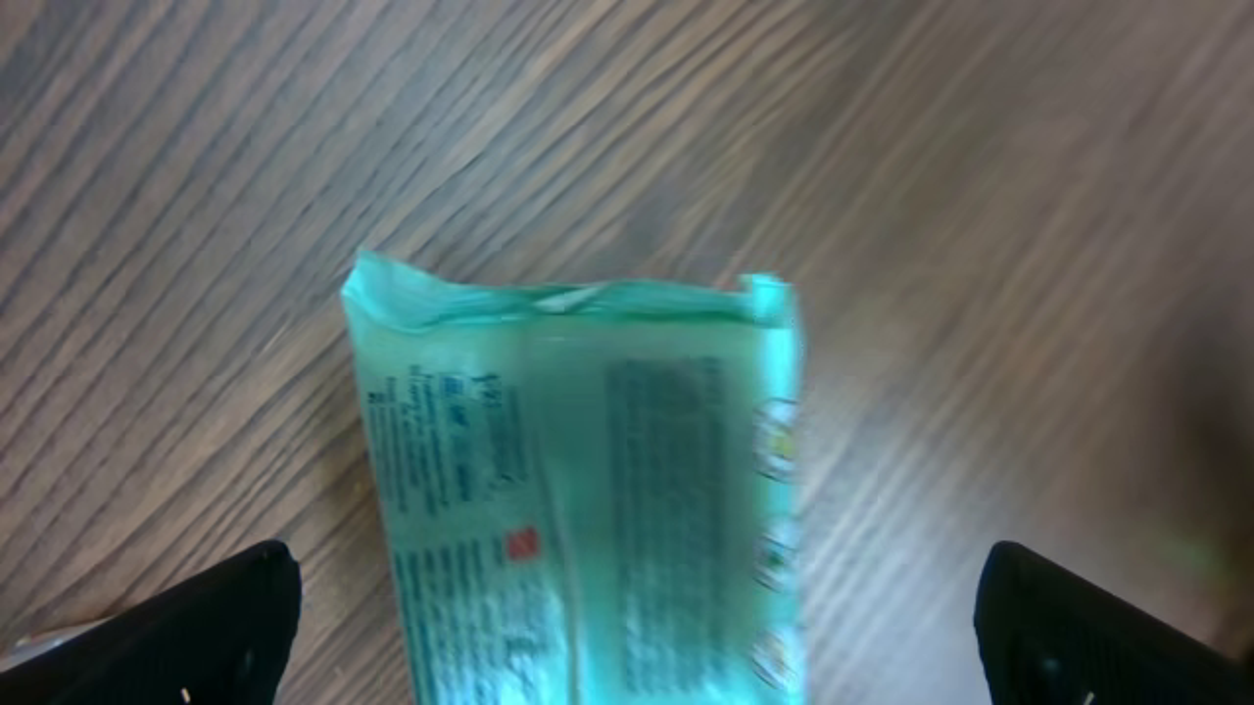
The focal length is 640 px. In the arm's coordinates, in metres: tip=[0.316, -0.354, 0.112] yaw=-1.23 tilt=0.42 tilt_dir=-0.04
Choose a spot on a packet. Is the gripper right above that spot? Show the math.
Packet: at (580, 408)
Going straight down, the gripper lands at: (618, 566)
Offset right in the picture ≈ -0.006 m
Offset up in the picture ≈ 0.025 m
Picture right, in the arm's axes = (cos(yaw), sin(yaw)) = (cos(-1.23), sin(-1.23)) = (0.334, -0.942)
Picture up, in the arm's axes = (-sin(yaw), cos(yaw)) = (0.942, 0.334)
Move = offset right × picture right + offset up × picture up = -0.006 × (0.334, -0.942) + 0.025 × (0.942, 0.334) = (0.022, 0.014) m
Goal = tip + move = (0.316, -0.354) + (0.022, 0.014) = (0.338, -0.340) m
Distance to move = √(0.022² + 0.014²) = 0.026 m
Lined up (within 0.02 m)? 0.026 ≥ 0.02, so no
